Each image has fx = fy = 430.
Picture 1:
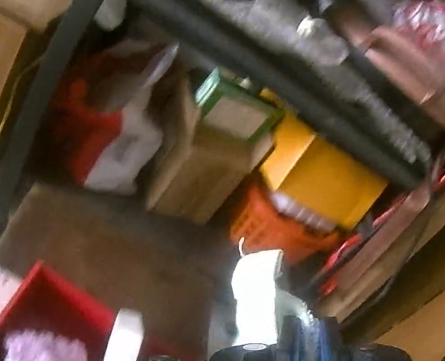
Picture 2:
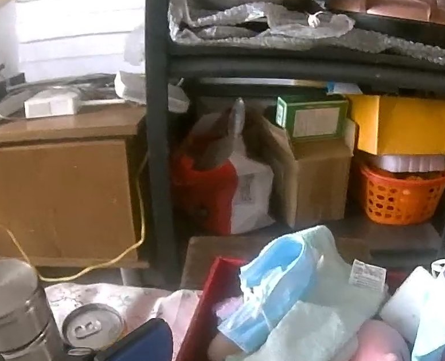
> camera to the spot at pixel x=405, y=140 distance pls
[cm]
75.0 cm
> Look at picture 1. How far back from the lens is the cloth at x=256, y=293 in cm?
13.7 cm
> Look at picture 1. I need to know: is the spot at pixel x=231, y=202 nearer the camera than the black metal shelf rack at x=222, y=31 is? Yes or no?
no
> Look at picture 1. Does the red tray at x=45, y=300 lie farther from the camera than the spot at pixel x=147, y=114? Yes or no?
no
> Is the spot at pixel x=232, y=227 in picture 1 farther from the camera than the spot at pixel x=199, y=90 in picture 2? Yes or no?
no
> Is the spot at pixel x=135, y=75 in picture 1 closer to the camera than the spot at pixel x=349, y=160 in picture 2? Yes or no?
yes
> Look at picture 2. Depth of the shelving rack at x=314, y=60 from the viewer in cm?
64.4 cm
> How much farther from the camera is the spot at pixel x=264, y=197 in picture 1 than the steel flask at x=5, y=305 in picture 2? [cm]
55.7 cm
